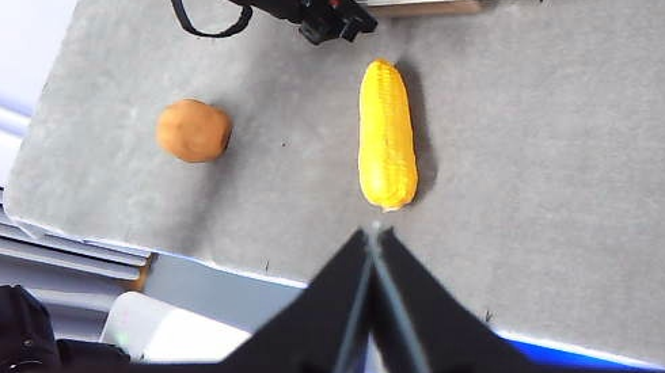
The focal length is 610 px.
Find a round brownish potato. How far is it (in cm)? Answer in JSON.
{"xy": [194, 129], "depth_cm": 60.7}
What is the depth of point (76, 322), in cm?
169.5
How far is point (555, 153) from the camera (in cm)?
43.9
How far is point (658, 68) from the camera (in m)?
0.419
